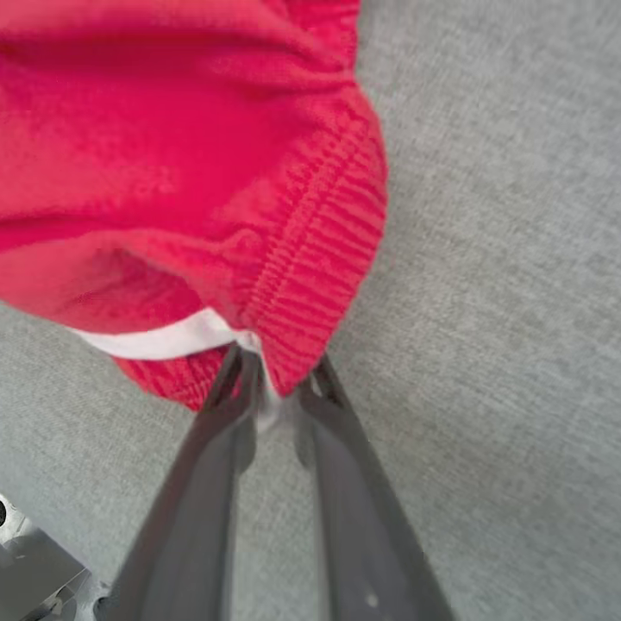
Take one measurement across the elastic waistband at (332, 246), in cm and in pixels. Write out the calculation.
Real size ≈ 2.1 cm
Opposite edges: (284, 228), (371, 262)
Size in the image = √((371 − 284)² + (262 − 228)²) = 93 px
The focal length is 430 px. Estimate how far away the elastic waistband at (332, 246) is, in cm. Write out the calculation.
Depth = focal length × real size / size in the image = 430 × 2.1 / 93 = 9.7 cm
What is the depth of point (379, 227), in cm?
9.5
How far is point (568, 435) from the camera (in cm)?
9.3
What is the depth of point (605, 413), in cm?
9.1
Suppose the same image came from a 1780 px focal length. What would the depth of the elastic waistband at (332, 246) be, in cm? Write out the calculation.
Depth = focal length × real size / size in the image = 1780 × 2.1 / 93 = 40.2 cm
